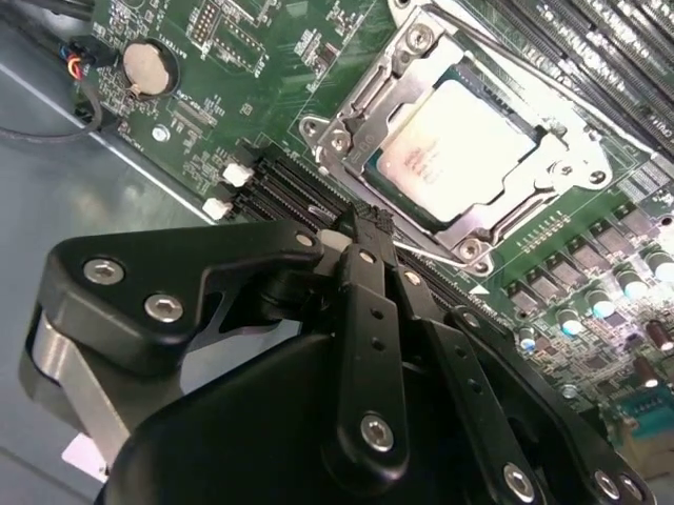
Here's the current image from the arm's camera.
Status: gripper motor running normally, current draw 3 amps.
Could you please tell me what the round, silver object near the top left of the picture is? A coin cell battery
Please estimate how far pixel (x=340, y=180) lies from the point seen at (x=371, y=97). 3.7 cm
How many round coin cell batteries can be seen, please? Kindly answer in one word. One
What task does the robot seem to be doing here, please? Working on a computer motherboard
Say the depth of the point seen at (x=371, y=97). 15.1 cm
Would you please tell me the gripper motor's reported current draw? 3 amps
